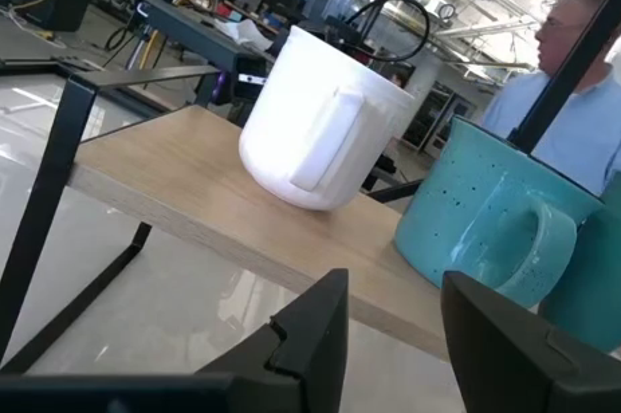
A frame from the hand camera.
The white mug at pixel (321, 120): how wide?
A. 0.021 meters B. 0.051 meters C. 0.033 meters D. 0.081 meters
D.

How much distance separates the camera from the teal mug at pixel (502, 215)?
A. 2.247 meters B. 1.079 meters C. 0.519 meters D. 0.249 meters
D.

